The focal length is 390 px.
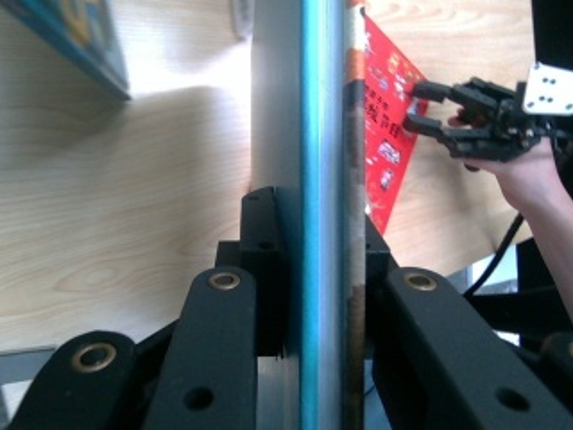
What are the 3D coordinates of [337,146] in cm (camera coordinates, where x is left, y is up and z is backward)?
(-0.9, 1.2, -6.8)

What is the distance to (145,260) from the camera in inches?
12.34

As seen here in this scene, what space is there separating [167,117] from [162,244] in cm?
10.7

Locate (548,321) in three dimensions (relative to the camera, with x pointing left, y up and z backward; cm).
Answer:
(-37.7, -15.4, -58.6)

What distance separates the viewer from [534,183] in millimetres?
445

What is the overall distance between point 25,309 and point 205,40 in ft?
0.855

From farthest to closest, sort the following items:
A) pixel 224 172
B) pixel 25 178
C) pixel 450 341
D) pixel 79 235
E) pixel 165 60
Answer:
1. pixel 224 172
2. pixel 165 60
3. pixel 79 235
4. pixel 25 178
5. pixel 450 341

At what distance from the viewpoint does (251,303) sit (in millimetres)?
68

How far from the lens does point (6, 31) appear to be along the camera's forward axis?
25.3cm

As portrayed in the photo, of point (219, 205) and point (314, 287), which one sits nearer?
point (314, 287)

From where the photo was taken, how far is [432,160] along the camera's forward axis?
52.5 centimetres

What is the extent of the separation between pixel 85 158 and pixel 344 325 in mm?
278

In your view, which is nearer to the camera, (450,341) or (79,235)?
(450,341)

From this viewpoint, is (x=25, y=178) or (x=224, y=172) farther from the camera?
(x=224, y=172)

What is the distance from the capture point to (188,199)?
0.333 metres

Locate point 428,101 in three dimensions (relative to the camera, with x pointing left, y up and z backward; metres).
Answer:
(-0.183, 0.147, -0.515)

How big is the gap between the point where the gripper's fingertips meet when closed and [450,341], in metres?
0.059

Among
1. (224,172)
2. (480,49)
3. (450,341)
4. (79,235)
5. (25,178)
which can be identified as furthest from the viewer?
(480,49)

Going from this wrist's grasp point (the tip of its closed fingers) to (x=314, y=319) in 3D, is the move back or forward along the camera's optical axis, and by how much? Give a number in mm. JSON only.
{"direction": "back", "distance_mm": 45}

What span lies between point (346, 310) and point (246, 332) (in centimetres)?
1.8

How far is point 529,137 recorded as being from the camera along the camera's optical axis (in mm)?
417

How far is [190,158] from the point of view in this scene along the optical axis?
13.12 inches

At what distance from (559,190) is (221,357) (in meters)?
0.495

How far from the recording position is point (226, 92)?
0.351m

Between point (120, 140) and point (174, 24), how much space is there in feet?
0.364

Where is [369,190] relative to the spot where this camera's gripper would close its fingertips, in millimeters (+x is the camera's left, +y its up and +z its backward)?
(-91, 29, -332)

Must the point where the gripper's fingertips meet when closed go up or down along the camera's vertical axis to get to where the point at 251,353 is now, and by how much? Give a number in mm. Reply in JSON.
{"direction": "down", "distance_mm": 18}
